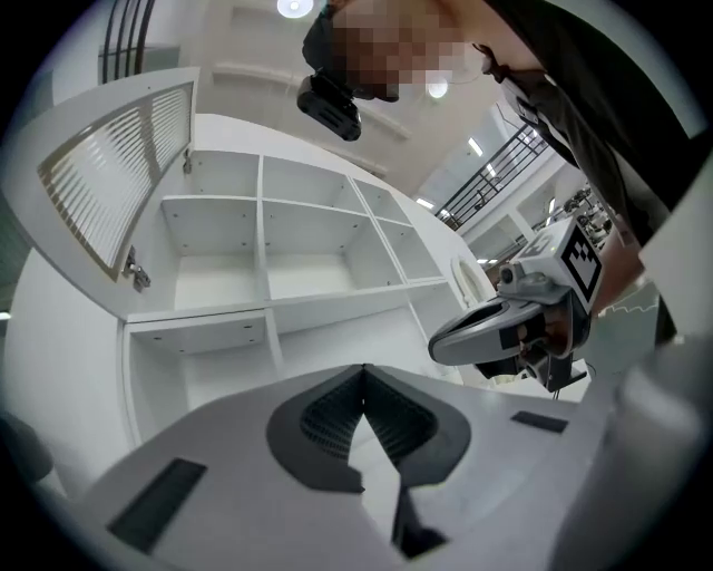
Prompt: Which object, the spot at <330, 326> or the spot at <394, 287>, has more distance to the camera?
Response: the spot at <330, 326>

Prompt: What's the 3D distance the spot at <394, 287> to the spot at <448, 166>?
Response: approximately 5815 millimetres

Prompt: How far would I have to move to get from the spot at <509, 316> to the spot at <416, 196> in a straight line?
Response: approximately 6046 millimetres

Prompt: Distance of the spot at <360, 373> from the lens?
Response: approximately 101 millimetres

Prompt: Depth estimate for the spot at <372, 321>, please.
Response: approximately 705 millimetres

